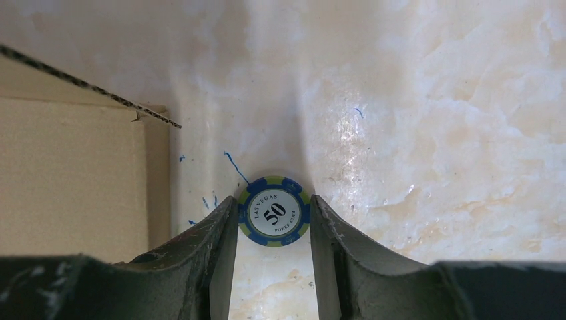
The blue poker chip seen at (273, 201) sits 0.1 centimeters from the gripper's fingertips.
